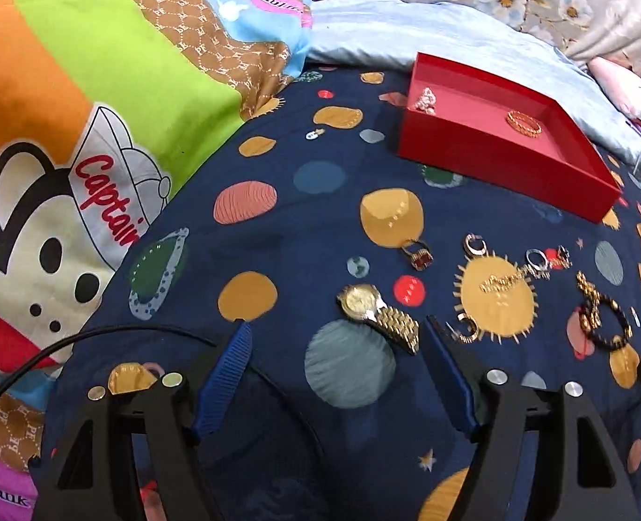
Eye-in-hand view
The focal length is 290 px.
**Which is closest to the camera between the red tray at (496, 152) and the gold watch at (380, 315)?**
The gold watch

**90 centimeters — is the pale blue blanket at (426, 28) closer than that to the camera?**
Yep

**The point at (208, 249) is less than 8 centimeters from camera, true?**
Nope

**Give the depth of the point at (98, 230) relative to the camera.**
16.1 centimeters

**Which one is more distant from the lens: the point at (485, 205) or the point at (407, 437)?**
The point at (485, 205)

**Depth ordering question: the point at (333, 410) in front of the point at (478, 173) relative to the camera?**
Yep

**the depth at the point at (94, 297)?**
16.0 centimeters

